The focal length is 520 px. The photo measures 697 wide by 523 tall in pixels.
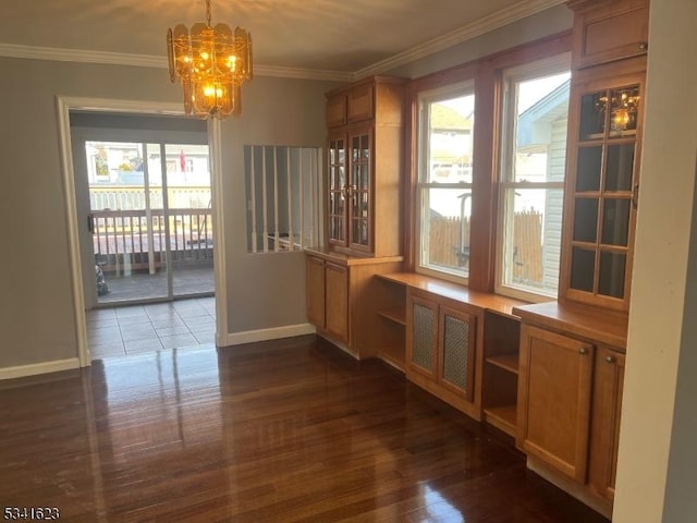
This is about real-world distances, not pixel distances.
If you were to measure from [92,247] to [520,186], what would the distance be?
205 inches

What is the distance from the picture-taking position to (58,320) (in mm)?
4262

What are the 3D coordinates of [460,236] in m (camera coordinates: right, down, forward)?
(0.84, -0.19, 3.90)

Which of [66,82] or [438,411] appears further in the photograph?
[66,82]

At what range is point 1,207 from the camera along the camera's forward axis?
3.99 metres

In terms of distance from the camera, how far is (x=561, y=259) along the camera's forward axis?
2676 millimetres

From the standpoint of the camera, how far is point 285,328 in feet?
16.9

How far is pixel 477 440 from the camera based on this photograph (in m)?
3.08

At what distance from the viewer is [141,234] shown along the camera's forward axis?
7.08 m

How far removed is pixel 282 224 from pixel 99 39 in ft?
9.93

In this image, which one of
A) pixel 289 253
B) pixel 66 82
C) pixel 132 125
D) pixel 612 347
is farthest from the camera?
pixel 132 125

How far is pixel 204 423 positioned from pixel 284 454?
679 mm

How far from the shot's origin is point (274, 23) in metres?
3.41

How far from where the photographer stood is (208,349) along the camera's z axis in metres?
4.79

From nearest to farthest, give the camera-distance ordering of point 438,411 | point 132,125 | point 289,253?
point 438,411 → point 289,253 → point 132,125

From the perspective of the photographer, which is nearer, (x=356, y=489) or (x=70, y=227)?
(x=356, y=489)

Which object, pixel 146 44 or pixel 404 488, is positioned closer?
pixel 404 488

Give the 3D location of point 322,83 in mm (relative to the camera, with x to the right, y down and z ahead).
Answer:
(-246, -1712, 4961)

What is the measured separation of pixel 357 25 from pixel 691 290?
2804mm

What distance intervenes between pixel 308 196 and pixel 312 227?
1.17 feet

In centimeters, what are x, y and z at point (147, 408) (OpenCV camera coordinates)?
(-138, 100, 353)

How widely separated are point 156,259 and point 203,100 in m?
5.48

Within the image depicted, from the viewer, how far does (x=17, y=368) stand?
4145mm
